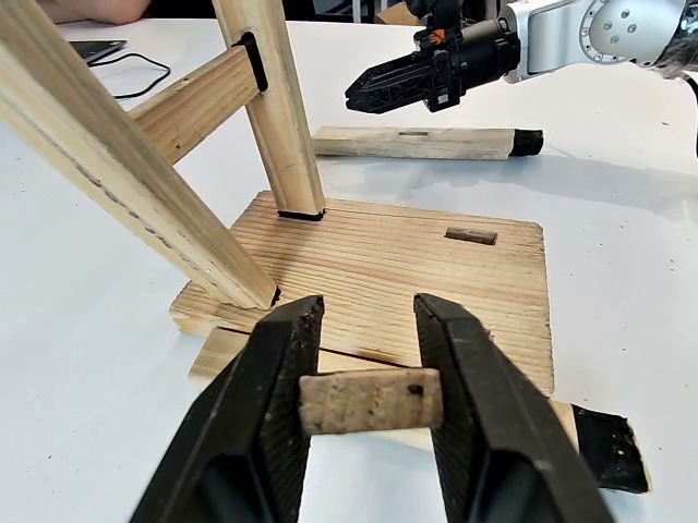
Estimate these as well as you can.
How far from the camera would you say point [217, 276] is? Looks like 17.7 cm.
Please estimate how far point [333, 250] lies from point [164, 207]. My estimate is 11.6 cm.
How far back from the lens is point [333, 250]? Somewhere near 23.5 cm.
Work out how far point [38, 23] is from the camera's viewpoint. I'd estimate 9.0 cm.
I want to know how far point [435, 37] is from the camera. 27.4 cm from the camera.
In the actual world, point [38, 23] is how far from point [435, 37]? I'd say 27.3 cm.
